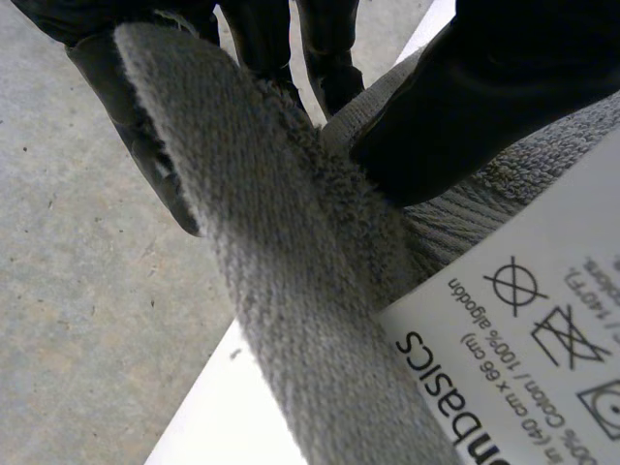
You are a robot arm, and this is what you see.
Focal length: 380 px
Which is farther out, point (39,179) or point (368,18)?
point (368,18)
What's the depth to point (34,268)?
42.6 cm
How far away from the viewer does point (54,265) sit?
43.4 cm
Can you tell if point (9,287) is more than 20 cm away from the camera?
yes
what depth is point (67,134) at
45.2 cm
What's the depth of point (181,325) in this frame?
48.6 cm
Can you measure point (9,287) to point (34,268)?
3.0 cm
